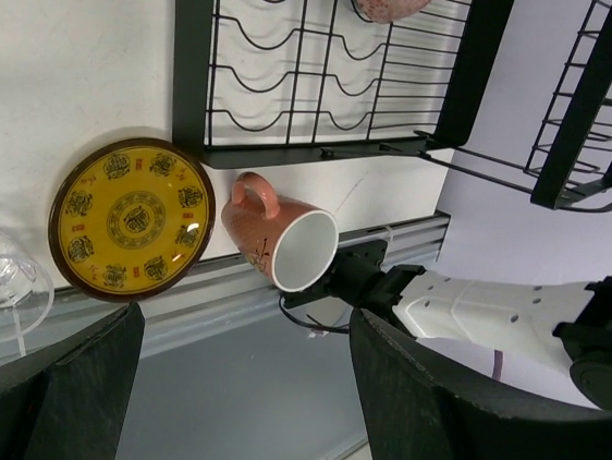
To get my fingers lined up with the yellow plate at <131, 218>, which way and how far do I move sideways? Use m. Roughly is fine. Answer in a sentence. Seen from the wrist camera, the yellow plate at <131, 218> is offset from the fingertips by 0.11 metres left.
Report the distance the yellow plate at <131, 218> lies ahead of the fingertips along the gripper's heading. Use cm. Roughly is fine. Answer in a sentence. The yellow plate at <131, 218> lies ahead of the gripper tips, along the gripper axis, by 19 centimetres.
